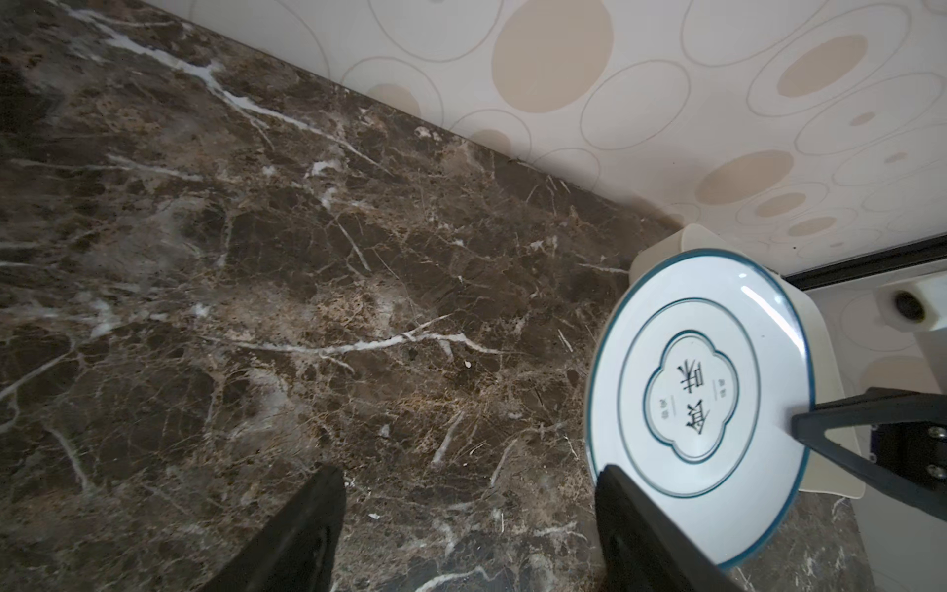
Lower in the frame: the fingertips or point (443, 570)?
point (443, 570)
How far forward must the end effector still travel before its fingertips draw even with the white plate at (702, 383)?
approx. 10.4 centimetres
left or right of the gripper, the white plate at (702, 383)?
right
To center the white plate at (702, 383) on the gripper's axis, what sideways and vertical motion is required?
15.1 centimetres right; 5.5 centimetres down
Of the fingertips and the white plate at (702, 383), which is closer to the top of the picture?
the white plate at (702, 383)
